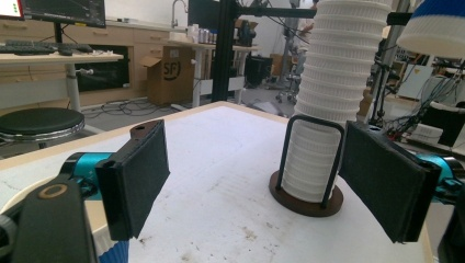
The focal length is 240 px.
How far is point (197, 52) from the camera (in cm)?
230.2
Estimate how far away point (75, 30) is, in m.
2.094
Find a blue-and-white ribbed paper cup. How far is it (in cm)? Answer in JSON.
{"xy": [433, 34], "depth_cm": 23.9}
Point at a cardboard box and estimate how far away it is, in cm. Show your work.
Pixel: (170, 68)
Edges: (165, 46), (172, 103)
Apparent size = √((172 − 165)² + (103 − 46)²) = 57 px
Actual size ≈ 60.5 cm
Distance = focal length × actual size ÷ apparent size = 240 × 60.5 ÷ 57 = 254.7 cm
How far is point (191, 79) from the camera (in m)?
2.761
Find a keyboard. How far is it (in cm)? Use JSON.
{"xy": [18, 50], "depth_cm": 118.6}
